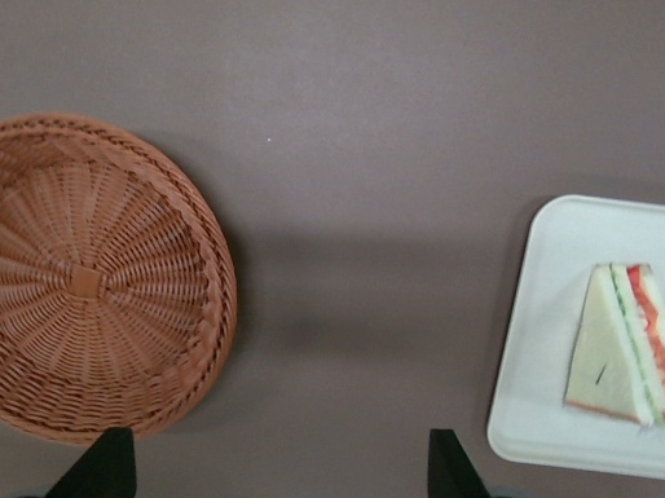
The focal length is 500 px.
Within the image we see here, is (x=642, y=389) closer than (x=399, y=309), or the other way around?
(x=642, y=389)

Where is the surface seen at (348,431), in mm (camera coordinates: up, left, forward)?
(-185, -16, 499)

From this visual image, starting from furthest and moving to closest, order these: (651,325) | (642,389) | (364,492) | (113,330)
(364,492), (113,330), (651,325), (642,389)

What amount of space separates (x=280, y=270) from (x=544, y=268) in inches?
9.60

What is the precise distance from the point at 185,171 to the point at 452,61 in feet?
0.823

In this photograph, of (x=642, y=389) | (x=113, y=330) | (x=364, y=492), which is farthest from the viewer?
(x=364, y=492)

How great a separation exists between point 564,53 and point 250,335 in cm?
37.3

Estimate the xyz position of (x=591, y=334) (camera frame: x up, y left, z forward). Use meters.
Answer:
(-0.077, -0.233, 0.450)

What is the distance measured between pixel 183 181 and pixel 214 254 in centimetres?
6.3

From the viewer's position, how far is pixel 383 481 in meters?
0.509

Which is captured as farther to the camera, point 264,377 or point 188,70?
point 264,377

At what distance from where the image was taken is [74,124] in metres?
0.398

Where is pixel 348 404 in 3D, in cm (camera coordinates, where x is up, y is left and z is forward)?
(-15.5, -1.6, 49.3)

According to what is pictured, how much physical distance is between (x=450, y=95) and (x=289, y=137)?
144 millimetres

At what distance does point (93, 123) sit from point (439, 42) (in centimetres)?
29.0

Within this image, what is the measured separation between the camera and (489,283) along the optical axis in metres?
0.470

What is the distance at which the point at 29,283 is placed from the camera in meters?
0.463

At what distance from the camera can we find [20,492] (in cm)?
51.8

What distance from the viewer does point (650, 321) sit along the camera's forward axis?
16.67 inches

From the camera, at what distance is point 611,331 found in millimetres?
424

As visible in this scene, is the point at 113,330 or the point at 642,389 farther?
the point at 113,330

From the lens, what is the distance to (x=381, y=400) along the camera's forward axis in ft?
1.616

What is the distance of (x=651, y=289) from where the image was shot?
0.445 meters
